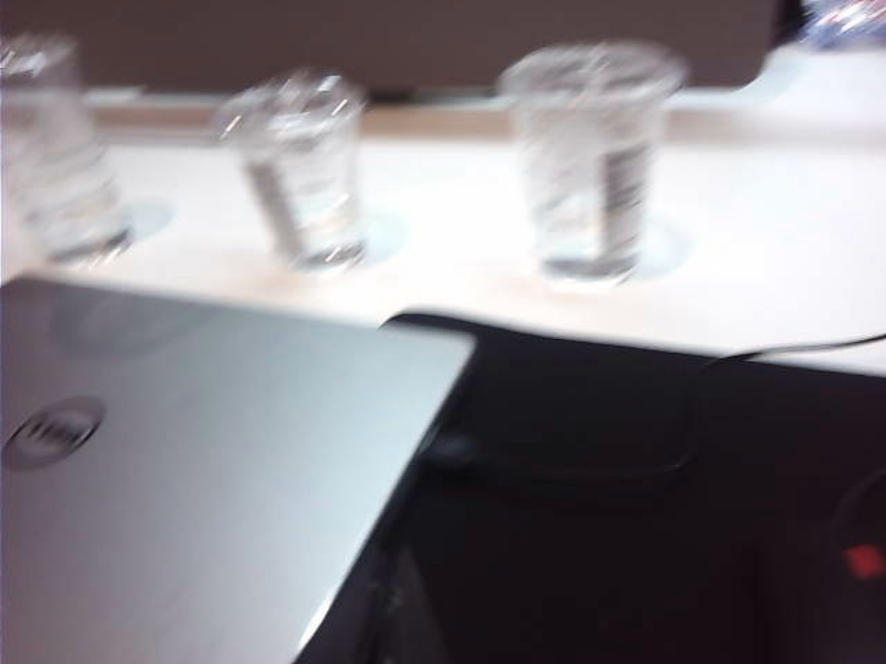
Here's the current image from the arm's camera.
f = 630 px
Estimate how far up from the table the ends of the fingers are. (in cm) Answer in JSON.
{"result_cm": 12.5}

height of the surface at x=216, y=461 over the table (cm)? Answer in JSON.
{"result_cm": 2.5}

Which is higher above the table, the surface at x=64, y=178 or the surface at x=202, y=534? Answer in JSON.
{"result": "surface at x=64, y=178"}

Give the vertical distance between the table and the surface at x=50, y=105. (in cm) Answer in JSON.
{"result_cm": 11.1}

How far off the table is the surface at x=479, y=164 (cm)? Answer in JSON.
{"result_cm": 0.0}

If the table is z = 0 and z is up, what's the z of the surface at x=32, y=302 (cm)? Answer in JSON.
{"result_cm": 2.4}

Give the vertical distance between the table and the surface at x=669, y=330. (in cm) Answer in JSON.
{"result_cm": 0.0}

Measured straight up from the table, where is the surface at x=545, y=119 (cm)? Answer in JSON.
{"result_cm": 10.6}

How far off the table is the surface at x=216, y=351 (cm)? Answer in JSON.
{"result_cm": 2.5}

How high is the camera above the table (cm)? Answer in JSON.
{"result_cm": 21.0}

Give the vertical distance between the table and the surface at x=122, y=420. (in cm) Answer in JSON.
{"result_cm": 2.5}

